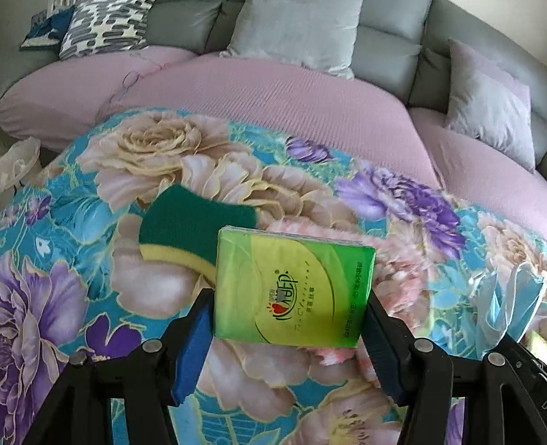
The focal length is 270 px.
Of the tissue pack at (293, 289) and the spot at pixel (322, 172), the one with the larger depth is the spot at pixel (322, 172).
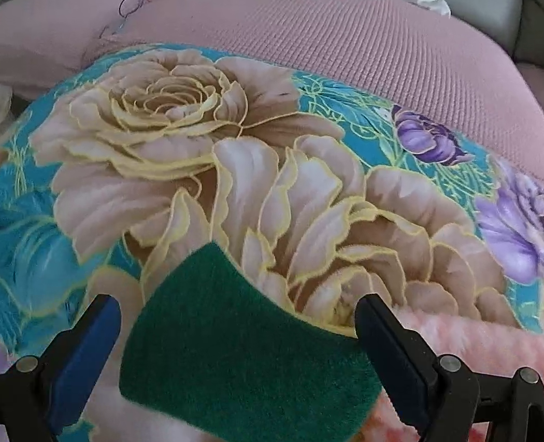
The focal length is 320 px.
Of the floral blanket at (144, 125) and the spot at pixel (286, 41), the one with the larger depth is the spot at pixel (286, 41).
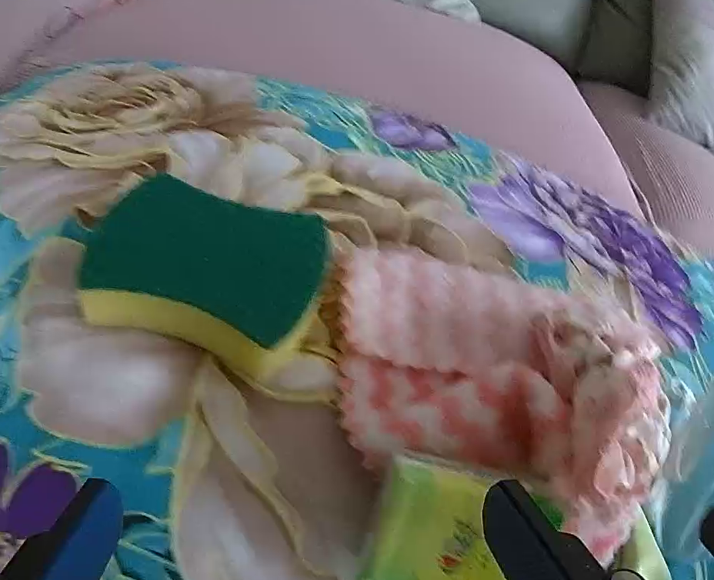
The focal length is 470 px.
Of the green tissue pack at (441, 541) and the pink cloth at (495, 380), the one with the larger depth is the pink cloth.
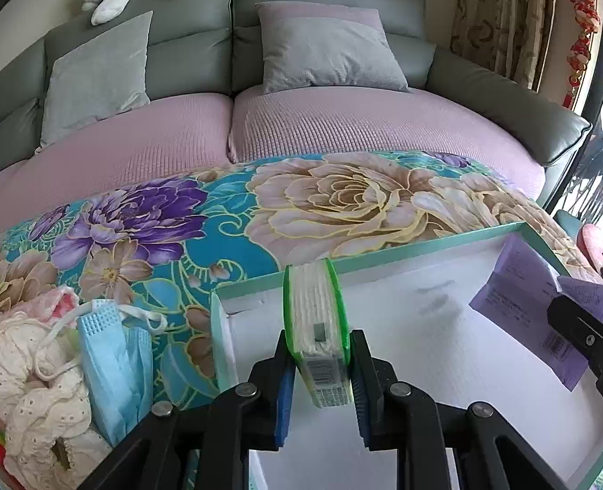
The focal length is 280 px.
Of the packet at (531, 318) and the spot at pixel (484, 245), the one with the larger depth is the spot at pixel (484, 245).
